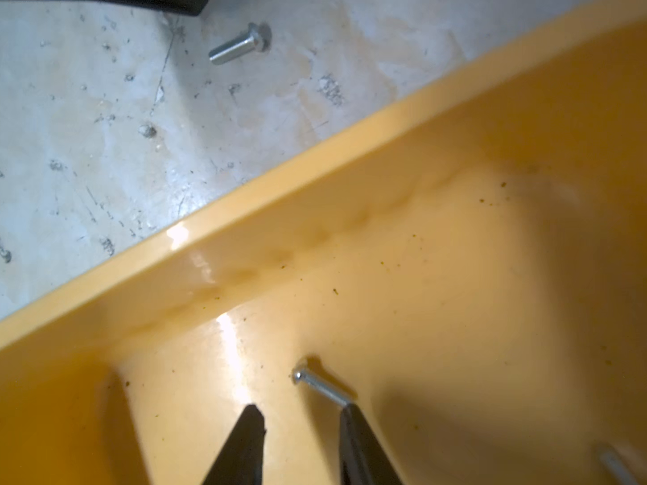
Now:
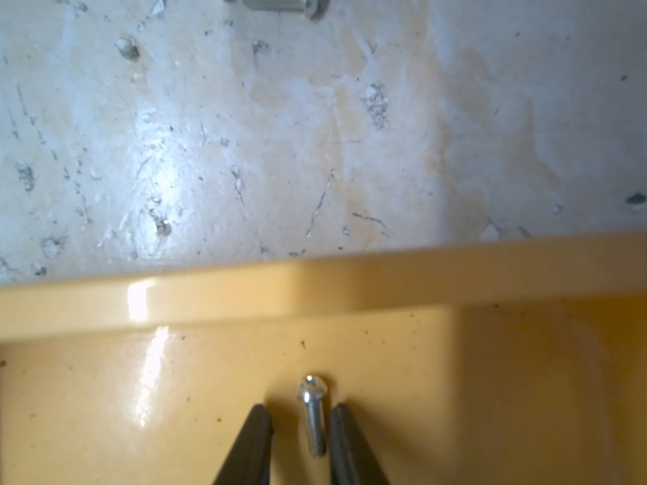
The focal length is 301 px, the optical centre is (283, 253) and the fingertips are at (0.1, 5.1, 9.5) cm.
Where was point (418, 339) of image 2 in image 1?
[426, 252]
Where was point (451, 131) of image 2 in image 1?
[396, 83]
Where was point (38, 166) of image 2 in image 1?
[113, 235]
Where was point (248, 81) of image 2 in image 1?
[233, 116]
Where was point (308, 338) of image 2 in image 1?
[338, 285]
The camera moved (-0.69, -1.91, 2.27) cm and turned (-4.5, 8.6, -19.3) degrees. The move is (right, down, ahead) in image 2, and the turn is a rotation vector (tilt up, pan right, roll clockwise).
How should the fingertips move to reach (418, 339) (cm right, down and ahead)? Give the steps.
In image 1: (426, 252)
Lens distortion: small
Corrected for the turn = (426, 252) rotated by (4.5, -8.6, 19.3) degrees = (371, 267)
Shift in y = 267 - 339 = -72 px
Pixels from centre = 267 - 253 = 14 px
Depth = (focal length × move down - pixels from centre × move ahead) / shift = (301 × (-1.91) - 14 × 2.27) / (-72) = (-574.91 - 31.78) / (-72) = -606.69 / (-72) = 8.4 cm
Right of the camera ≈ 3.8 cm
Down from the camera ≈ 2.2 cm
Offset = (right, down, depth) - fingertips = (3.8, 2.2, 8.4) - (0.1, 5.1, 9.5) = (3.7, -2.9, -1.1) cm
Between the fingers? no
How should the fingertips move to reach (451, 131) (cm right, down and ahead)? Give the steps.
In image 1: (396, 83)
Lens distortion: small, but non-square pixels can throw off triangulation
Depth by eye ≈ 9.1 cm
Right of the camera ≈ 5.1 cm
Down from the camera ≈ -3.4 cm
Offset = (right, down, depth) - fingertips = (5.1, -3.4, 9.1) - (0.1, 5.1, 9.5) = (5.0, -8.5, -0.4) cm
Between the fingers? no
